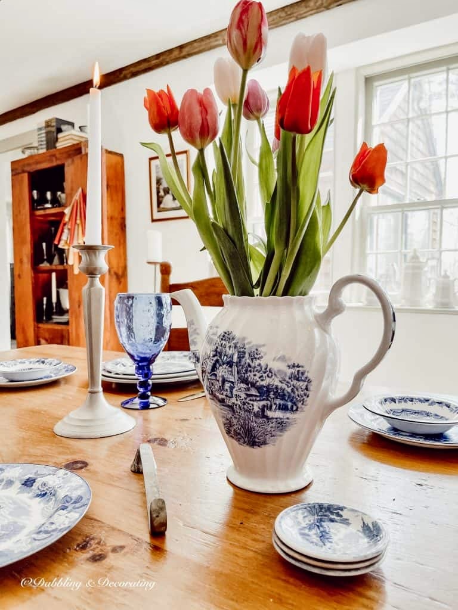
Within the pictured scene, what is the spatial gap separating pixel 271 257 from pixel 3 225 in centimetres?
498

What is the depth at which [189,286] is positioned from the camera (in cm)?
169

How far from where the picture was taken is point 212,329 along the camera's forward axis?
0.53 meters

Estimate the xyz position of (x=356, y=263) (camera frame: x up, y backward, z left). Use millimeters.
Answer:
(250, -2734, -768)

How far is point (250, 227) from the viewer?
3.06 metres

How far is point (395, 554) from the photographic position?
38 centimetres

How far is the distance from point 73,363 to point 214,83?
951 mm

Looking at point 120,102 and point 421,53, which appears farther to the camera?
point 120,102

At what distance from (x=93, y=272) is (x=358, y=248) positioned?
229cm

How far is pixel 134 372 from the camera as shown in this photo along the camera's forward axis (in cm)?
103

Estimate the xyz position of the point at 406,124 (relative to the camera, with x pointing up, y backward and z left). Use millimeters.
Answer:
(1033, -2596, -1015)

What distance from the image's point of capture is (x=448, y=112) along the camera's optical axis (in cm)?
246

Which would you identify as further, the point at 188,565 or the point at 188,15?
the point at 188,15

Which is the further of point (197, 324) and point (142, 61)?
point (142, 61)

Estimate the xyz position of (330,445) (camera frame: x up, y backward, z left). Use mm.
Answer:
(-205, -659, -147)

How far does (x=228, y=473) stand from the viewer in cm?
54

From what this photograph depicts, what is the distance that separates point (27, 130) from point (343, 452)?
4564mm

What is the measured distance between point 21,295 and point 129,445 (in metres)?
3.53

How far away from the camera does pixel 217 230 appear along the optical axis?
1.69 ft

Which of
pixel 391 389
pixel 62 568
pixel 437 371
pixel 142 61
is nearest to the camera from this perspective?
pixel 62 568

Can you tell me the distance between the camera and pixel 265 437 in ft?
1.59

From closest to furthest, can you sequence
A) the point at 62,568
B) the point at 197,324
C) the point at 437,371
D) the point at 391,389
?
1. the point at 62,568
2. the point at 197,324
3. the point at 391,389
4. the point at 437,371

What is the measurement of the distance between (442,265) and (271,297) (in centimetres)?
231
